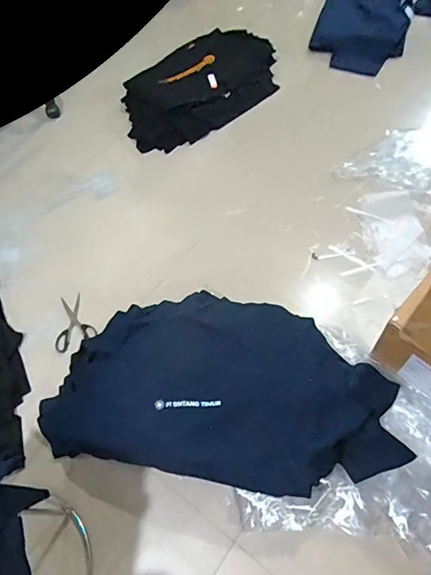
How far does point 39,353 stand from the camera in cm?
124.6

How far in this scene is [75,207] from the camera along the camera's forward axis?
5.187 feet

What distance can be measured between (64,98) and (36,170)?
0.465 metres

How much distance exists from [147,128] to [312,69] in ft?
2.674

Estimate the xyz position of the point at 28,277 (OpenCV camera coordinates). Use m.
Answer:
(-0.595, -0.031, 1.374)

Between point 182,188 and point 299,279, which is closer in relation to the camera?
point 299,279

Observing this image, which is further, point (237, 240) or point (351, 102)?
point (351, 102)

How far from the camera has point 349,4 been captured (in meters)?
1.859

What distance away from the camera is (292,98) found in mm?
1874

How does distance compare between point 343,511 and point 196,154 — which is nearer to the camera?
point 343,511

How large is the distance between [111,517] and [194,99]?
1464mm

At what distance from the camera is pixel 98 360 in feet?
3.513

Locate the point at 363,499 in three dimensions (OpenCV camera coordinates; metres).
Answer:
(0.329, 0.471, 0.960)

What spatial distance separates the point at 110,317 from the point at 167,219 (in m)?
0.482

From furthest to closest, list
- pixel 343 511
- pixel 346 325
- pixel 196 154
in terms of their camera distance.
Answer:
pixel 196 154, pixel 346 325, pixel 343 511

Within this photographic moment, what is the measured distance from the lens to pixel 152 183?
1.651 metres

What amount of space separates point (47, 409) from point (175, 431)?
38.6cm

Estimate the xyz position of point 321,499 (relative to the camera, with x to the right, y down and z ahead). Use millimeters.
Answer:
(237, 474, 965)

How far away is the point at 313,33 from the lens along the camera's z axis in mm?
2007

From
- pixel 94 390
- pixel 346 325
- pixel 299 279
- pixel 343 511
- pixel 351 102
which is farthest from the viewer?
pixel 351 102

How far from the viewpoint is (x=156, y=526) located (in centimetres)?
101.4

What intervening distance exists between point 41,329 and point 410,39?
188.1 centimetres

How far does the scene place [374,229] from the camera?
1381mm
